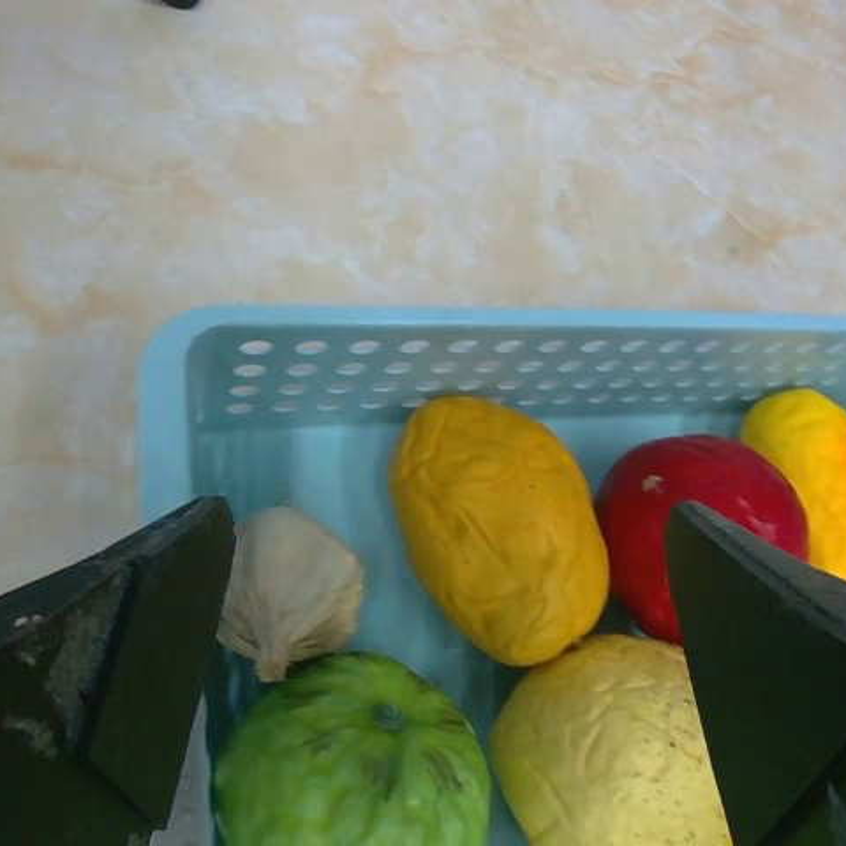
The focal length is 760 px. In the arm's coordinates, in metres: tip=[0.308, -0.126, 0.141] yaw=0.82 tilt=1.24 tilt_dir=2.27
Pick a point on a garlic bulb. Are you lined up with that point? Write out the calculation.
Garlic bulb: at (291, 600)
Spot straight below the gripper: (347, 581)
Offset right in the image ≈ -0.016 m
Offset up in the image ≈ -0.007 m
Image right, in the arm's axes = (cos(yaw), sin(yaw)) = (cos(0.82), sin(0.82)) = (0.682, 0.731)
Image up, in the arm's axes = (-sin(yaw), cos(yaw)) = (-0.731, 0.682)
Move = offset right * image right + offset up * image up = -0.016 * (0.682, 0.731) + (-0.007) * (-0.731, 0.682) = (-0.006, -0.016) m
Target = tip + move = (0.308, -0.126) + (-0.006, -0.016) = (0.302, -0.142) m
Length of the move = sqrt((-0.006)^2 + (-0.016)^2) = 0.017 m
Lined up (within 0.02 m)? 0.017 < 0.02, so yes
